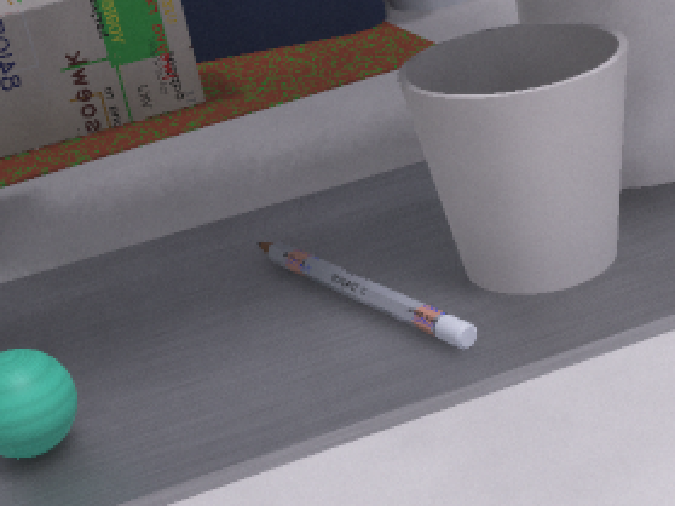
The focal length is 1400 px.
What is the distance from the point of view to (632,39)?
0.539 m

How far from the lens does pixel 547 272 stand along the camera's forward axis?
492 millimetres

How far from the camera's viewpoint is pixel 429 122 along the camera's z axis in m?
0.477

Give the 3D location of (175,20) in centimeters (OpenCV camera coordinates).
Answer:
(-8.7, -12.6, 77.6)

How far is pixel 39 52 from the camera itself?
2.489ft

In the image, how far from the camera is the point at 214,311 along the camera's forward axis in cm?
53.6

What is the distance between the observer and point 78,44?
2.506 ft

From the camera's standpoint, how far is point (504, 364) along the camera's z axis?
45.6 centimetres

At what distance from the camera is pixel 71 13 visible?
0.757 meters

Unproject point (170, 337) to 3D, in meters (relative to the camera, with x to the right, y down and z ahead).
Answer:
(-0.061, 0.031, 0.523)
